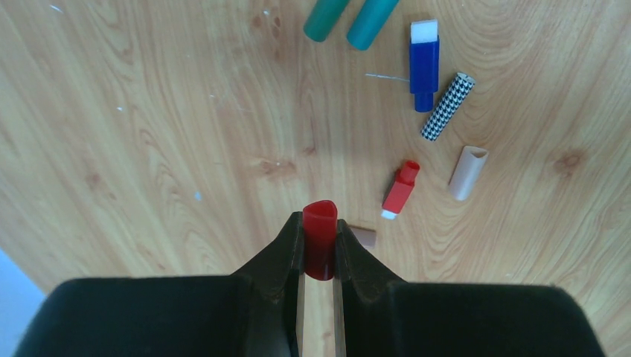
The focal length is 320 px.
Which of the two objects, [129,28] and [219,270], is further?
[219,270]

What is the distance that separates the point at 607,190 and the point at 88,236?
444mm

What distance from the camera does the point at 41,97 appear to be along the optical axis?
0.777 ft

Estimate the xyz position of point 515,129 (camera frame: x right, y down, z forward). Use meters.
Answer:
(0.099, -0.027, 0.163)

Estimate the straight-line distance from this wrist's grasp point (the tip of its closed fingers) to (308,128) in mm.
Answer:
68

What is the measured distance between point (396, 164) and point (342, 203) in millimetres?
49

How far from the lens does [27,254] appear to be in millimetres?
411

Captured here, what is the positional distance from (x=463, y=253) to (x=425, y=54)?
0.468 feet

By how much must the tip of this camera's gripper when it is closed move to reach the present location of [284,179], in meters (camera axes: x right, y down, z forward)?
(-0.025, -0.020, 0.074)

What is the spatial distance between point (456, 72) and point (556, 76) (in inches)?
1.69

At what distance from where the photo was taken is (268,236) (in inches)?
10.41

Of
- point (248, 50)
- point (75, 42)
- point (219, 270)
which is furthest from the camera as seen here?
point (219, 270)

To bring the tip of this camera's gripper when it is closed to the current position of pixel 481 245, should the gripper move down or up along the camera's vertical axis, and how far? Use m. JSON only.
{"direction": "down", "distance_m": 0.024}

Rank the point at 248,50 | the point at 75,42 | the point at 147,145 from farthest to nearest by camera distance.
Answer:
the point at 147,145
the point at 75,42
the point at 248,50

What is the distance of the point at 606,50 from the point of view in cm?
13.4

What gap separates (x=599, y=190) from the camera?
0.170 meters

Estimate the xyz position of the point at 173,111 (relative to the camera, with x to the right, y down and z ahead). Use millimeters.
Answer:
(-99, -47, 213)

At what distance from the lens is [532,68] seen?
14.5 cm

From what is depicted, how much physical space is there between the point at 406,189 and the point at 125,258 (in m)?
0.323

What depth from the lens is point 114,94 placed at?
8.53 inches

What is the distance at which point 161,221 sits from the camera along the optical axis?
0.957 feet

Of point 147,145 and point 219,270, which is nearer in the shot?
point 147,145

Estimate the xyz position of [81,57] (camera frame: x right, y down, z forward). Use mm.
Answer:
(-155, -81, 206)

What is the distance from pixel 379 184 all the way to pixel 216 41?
127mm

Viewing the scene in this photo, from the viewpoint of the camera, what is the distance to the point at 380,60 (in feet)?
0.525

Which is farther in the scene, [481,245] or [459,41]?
[481,245]

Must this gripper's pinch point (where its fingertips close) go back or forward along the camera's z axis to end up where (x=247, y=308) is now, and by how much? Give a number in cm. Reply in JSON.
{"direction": "back", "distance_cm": 11.5}
